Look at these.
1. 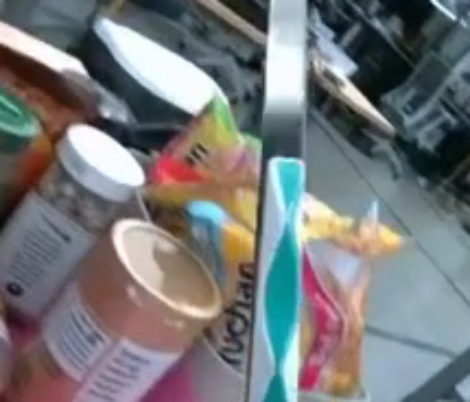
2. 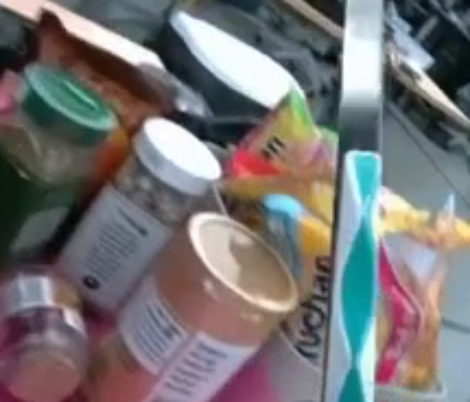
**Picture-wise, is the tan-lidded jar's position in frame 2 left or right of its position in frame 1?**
right

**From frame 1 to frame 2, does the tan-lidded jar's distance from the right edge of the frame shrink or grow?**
shrink

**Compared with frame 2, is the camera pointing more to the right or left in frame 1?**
right

